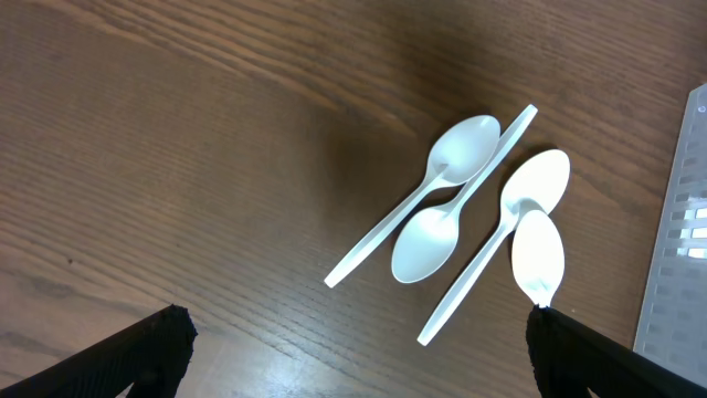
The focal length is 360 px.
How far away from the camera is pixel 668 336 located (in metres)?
0.234

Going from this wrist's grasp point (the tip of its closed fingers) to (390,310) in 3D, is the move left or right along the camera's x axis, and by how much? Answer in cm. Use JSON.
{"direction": "right", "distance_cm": 2.6}

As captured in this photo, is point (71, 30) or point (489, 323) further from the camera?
point (71, 30)

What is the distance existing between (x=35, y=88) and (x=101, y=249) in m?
0.136

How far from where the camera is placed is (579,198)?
26.7 cm

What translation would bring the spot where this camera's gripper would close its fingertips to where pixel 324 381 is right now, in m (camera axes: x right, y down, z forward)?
(-0.021, 0.094, 0.155)

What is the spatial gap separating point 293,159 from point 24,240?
0.669 feet

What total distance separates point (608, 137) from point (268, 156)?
0.849ft

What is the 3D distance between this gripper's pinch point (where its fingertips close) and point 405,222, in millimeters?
172

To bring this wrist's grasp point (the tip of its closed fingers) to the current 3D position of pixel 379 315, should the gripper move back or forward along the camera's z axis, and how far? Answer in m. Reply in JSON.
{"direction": "forward", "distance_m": 0.160}

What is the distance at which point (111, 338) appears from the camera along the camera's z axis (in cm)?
7.1

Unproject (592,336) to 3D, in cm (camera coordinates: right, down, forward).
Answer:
(4.9, 2.8, 7.3)

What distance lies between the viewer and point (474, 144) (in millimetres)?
258

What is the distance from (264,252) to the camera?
0.260 metres

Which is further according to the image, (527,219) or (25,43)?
(25,43)

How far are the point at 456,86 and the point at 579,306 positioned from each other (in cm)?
18.6

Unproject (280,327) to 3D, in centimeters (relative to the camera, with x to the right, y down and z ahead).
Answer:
(-5.4, 9.1, 25.4)

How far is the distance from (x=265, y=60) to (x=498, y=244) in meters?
0.224

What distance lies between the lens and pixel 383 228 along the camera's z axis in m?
0.260

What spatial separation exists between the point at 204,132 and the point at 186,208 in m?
0.059

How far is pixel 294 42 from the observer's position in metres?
0.279

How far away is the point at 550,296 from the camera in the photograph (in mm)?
251

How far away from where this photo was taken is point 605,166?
270mm

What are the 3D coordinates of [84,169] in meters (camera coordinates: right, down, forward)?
(-0.203, -0.022, 0.266)
